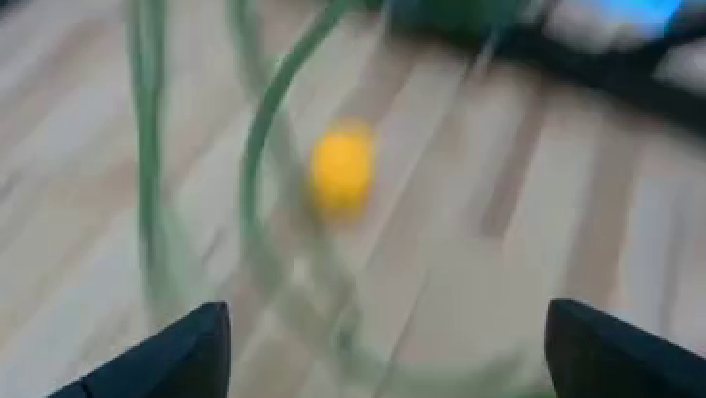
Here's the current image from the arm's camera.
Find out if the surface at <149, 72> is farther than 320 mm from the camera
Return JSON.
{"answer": true}

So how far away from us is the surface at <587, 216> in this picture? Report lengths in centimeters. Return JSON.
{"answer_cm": 52.0}

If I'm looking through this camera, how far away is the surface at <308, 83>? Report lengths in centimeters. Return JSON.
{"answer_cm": 56.8}

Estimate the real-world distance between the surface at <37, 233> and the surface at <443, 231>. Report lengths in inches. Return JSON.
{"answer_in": 11.6}

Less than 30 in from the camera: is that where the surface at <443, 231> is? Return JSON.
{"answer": true}

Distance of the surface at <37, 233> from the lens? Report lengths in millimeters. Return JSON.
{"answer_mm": 424}

